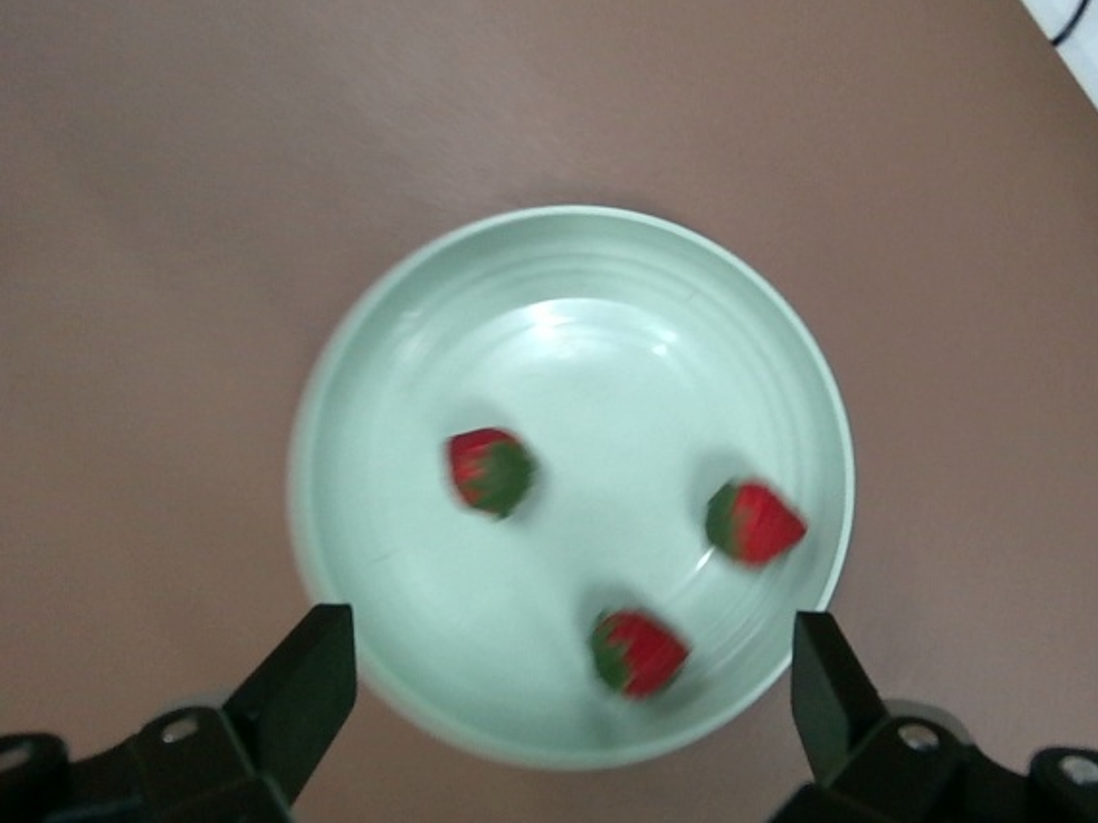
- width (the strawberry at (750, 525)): 3.1 centimetres
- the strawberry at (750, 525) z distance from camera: 25.9 centimetres
